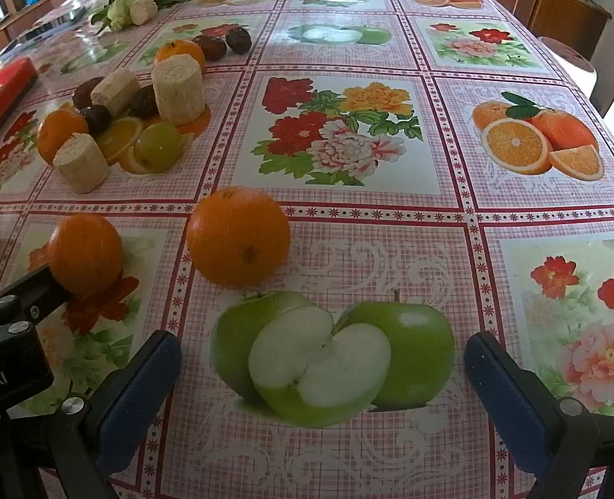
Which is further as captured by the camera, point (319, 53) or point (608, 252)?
point (319, 53)

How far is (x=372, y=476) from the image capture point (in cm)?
8.8

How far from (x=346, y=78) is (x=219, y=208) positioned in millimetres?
139

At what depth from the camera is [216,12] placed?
272mm

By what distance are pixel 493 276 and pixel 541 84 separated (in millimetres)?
174

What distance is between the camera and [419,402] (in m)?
0.100

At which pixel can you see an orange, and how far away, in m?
(239, 236), 0.106 m

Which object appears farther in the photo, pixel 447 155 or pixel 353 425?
pixel 447 155

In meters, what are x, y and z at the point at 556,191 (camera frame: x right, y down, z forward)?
(0.126, -0.028, 0.135)

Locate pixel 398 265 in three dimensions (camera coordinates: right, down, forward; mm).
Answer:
(35, 6, 127)

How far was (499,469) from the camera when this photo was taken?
0.082 metres

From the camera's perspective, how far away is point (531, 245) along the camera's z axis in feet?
0.404

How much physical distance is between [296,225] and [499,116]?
0.462ft

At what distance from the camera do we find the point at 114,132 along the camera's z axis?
0.584ft

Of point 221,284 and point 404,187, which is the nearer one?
point 221,284

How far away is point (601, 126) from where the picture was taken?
153mm

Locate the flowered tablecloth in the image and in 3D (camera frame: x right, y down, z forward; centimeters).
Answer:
(487, 212), at (8.0, -1.6, 13.5)

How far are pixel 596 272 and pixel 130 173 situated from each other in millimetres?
236

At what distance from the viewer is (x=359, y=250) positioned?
131 mm
